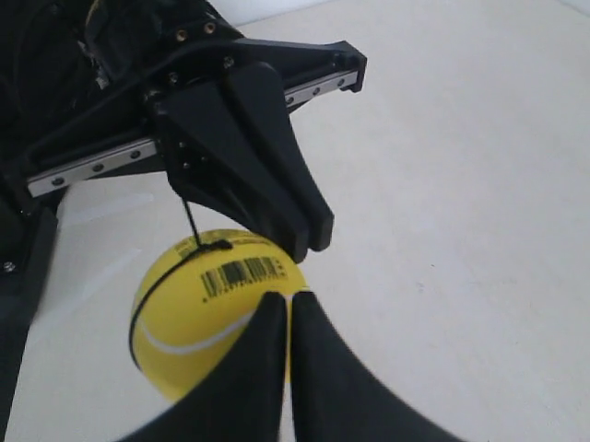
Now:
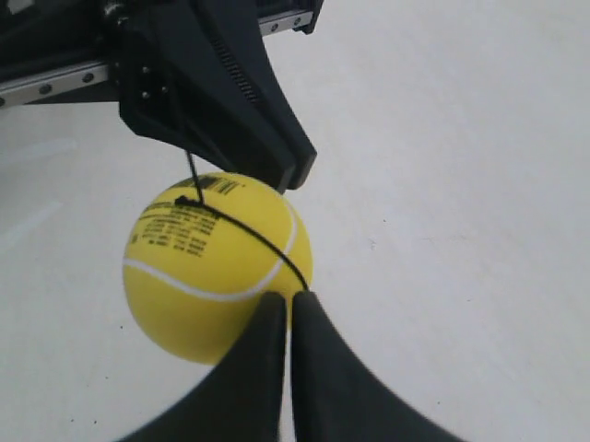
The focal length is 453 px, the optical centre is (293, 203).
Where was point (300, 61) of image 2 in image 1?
[350, 117]
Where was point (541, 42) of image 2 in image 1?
[588, 90]
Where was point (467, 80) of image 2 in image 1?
[513, 129]
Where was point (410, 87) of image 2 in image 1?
[456, 138]
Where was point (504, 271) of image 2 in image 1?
[554, 315]
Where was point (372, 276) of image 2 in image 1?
[421, 318]
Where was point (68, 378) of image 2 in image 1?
[144, 405]
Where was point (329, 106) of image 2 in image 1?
[377, 157]
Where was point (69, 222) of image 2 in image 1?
[147, 266]
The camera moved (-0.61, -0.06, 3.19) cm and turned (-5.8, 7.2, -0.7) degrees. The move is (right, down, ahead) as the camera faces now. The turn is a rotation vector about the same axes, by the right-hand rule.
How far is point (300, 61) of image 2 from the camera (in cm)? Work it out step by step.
Match in image 1: (350, 117)
Lens distortion: small
With the camera's turn undone = (350, 117) rotated by (5.8, -7.2, 0.7) degrees = (295, 70)
Parallax in y = 70 - 61 = 9 px, too small to triangulate
Depth by eye ≈ 48.0 cm
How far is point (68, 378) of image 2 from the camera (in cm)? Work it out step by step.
Match in image 1: (144, 405)
Lens distortion: small
With the camera's turn undone = (144, 405) rotated by (5.8, -7.2, 0.7) degrees = (83, 359)
Parallax in y = 359 - 378 = -19 px
Pixels from centre = 359 - 203 = 156 px
Depth = (focal length · move down - pixels from centre · move ahead) / parallax = (453 · (-0.06) - 156 · 3.19) / (-19) = (-27.18 - 497.64) / (-19) = -524.82 / (-19) = 27.6 cm
